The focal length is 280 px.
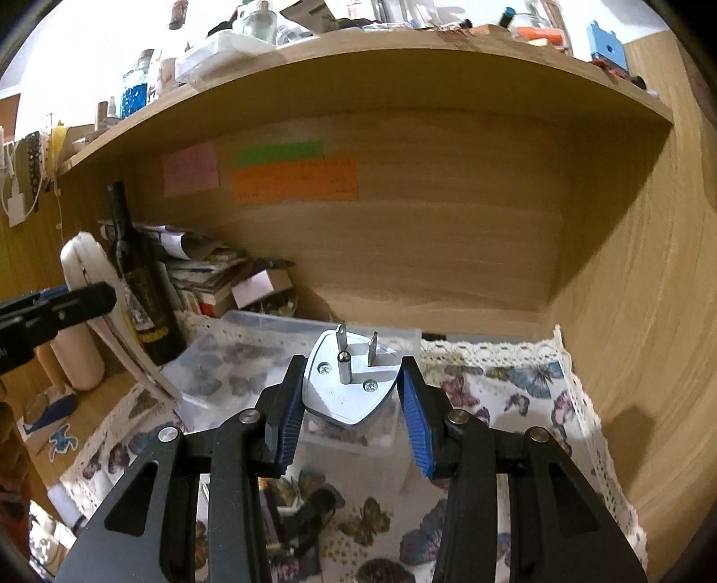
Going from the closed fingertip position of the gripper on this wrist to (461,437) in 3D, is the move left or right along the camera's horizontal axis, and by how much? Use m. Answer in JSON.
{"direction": "right", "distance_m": 0.031}

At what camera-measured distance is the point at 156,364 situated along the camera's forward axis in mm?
362

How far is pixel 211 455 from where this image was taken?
0.208 feet

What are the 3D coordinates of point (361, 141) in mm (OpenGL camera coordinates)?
(13, 214, -339)

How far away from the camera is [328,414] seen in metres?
0.094

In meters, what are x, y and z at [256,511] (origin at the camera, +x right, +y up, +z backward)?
(-0.022, -0.050, -0.047)

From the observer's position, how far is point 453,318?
43.3cm

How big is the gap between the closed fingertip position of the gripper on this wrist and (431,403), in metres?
0.050

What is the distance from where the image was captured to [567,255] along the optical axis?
0.311 metres

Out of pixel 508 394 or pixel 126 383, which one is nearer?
pixel 508 394

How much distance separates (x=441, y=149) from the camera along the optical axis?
32.1 centimetres

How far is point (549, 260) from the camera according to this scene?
34.7cm

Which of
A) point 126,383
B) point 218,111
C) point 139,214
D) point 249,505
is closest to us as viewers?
point 249,505

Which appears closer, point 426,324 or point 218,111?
point 218,111

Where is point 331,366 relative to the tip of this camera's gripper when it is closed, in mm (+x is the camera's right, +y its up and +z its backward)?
(-10, 8, 19)

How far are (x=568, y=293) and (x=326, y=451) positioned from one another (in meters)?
0.375

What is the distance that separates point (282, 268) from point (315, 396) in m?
0.360

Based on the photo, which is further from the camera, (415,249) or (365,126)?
(415,249)

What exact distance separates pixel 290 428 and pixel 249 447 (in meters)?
0.016

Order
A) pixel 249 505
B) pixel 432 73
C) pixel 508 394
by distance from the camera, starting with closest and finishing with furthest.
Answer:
pixel 249 505, pixel 432 73, pixel 508 394

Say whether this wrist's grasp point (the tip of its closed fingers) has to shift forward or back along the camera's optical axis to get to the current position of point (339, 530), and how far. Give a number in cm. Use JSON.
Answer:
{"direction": "forward", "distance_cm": 4.3}

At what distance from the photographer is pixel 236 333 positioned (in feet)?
1.269

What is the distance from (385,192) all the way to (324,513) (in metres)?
0.380

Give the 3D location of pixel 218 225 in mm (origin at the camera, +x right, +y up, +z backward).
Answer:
(-240, 129, -444)

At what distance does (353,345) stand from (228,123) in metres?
0.354

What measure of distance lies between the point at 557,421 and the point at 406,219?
1.116 ft

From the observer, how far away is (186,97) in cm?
15.0
